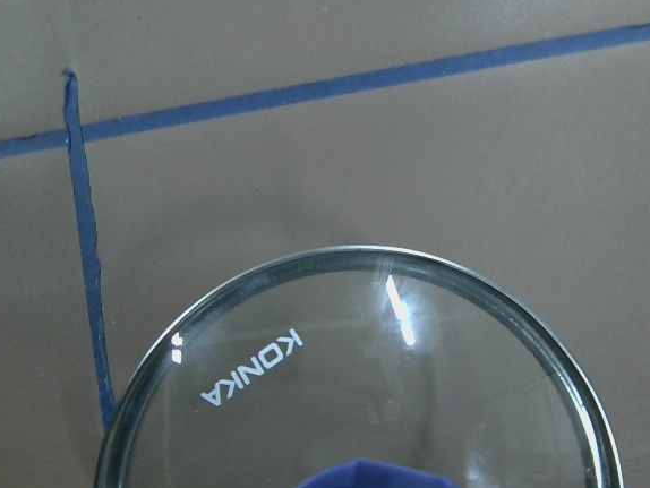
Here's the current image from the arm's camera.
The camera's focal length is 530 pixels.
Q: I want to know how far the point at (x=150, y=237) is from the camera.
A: 27.6 centimeters
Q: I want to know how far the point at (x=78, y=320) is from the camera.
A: 27.4 centimeters
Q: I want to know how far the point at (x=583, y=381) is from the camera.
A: 18.5 centimeters
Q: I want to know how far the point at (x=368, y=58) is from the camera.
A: 27.9 centimeters
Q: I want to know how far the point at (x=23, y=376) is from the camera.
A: 27.2 centimeters
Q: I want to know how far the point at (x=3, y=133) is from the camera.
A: 28.6 centimeters
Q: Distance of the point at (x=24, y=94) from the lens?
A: 28.7 centimeters
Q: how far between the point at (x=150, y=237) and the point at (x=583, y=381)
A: 21.1 centimeters
